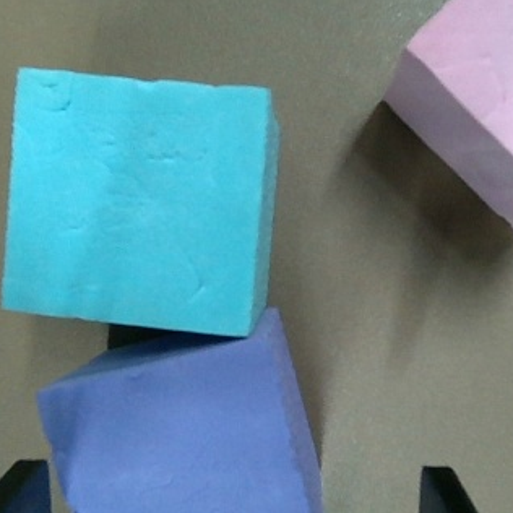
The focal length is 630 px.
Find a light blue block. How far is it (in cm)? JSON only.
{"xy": [143, 197], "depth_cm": 15.0}
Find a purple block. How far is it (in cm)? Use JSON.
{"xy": [182, 444], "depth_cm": 15.2}
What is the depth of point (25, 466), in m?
0.143
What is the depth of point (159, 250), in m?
0.150
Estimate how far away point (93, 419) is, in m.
0.153
